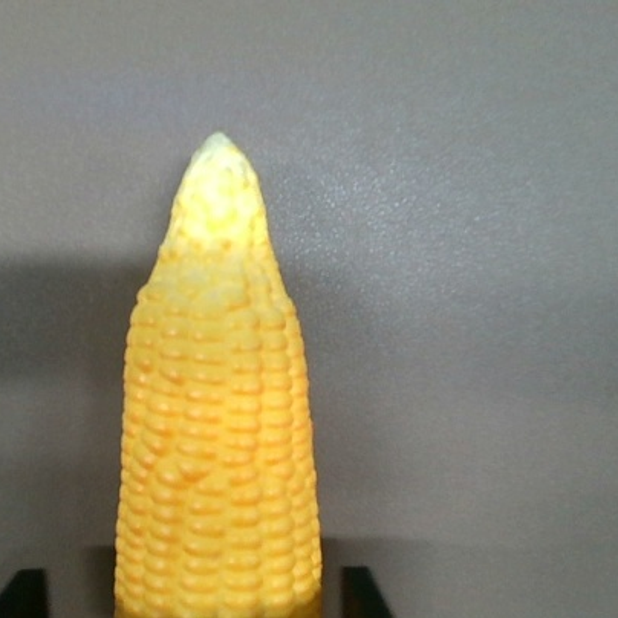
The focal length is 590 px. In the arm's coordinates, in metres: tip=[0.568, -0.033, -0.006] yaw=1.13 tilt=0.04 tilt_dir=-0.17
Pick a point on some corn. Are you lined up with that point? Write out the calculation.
Corn: at (219, 565)
Spot straight below the gripper: (195, 585)
Gap right in the image ≈ 0.007 m
Gap up in the image ≈ 0.027 m
Image right, in the arm's axes = (cos(yaw), sin(yaw)) = (cos(1.13), sin(1.13)) = (0.427, 0.904)
Image up, in the arm's axes = (-sin(yaw), cos(yaw)) = (-0.904, 0.427)
Move = gap right × image right + gap up × image up = 0.007 × (0.427, 0.904) + 0.027 × (-0.904, 0.427) = (-0.021, 0.018) m
Target = tip + move = (0.568, -0.033) + (-0.021, 0.018) = (0.547, -0.015) m
Distance to move = √((-0.021)² + 0.018²) = 0.028 m
Lined up (within 0.02 m)? 0.028 ≥ 0.02, so no
